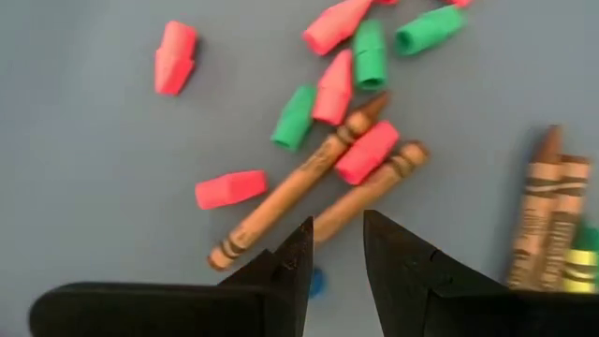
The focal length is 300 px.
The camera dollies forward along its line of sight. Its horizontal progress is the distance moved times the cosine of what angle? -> 81°
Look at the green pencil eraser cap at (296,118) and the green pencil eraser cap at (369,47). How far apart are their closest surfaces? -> 14 millimetres
